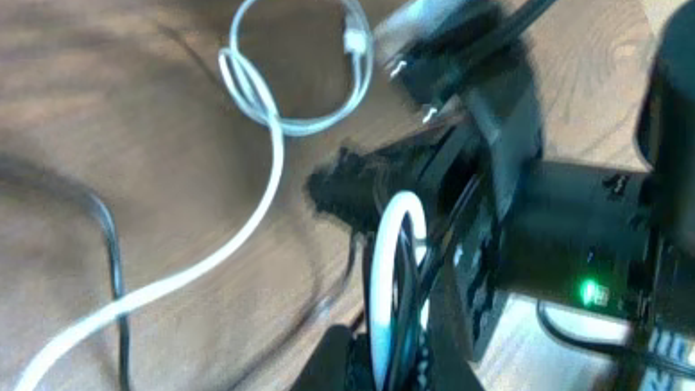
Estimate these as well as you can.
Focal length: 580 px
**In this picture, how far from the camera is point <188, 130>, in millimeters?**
It's roughly 295 mm from the lens.

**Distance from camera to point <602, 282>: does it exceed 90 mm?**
yes

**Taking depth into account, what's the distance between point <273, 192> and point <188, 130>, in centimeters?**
Roughly 5.6 cm.

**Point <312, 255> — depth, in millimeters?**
It's about 329 mm away.

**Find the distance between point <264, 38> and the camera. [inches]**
Estimated at 13.2 in.

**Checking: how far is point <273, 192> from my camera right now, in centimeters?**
Approximately 32.0 cm.

